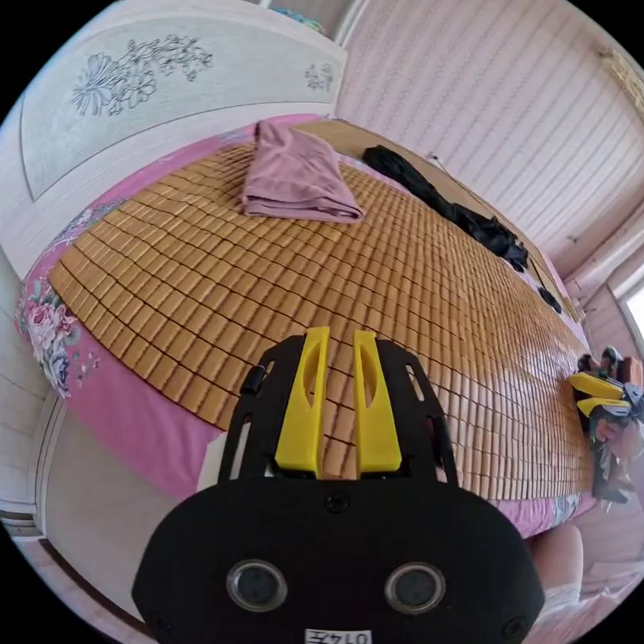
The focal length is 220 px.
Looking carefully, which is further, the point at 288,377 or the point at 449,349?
the point at 449,349

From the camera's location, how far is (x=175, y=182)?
0.411 meters

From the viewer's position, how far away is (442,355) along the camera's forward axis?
0.349 metres

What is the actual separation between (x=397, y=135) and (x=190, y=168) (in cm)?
158.6

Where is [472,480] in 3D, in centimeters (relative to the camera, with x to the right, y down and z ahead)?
(22.7, 24.5, 23.9)

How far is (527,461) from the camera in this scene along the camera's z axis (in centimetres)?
27.0

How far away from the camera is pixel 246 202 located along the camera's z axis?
0.394 metres

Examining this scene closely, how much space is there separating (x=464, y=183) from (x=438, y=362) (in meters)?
1.804

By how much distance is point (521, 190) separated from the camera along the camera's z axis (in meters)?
1.131

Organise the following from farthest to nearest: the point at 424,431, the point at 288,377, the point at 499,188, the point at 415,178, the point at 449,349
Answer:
the point at 499,188 → the point at 415,178 → the point at 449,349 → the point at 288,377 → the point at 424,431

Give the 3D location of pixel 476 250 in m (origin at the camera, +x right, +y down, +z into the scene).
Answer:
(0.565, -0.273, 0.674)

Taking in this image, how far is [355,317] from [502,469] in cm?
38.6

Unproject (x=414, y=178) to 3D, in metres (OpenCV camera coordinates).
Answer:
(0.378, -0.620, 0.785)

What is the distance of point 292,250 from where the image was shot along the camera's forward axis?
380mm

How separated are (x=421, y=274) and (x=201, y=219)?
463mm

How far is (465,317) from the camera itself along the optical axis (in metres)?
0.428

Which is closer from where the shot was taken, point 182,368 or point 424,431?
point 424,431

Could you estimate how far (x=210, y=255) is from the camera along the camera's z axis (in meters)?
0.330

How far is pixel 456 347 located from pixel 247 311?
365mm

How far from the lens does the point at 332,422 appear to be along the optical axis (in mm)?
248

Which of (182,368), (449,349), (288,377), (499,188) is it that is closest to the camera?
(288,377)

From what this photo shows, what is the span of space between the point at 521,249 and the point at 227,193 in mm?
1334

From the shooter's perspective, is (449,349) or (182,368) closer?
(182,368)
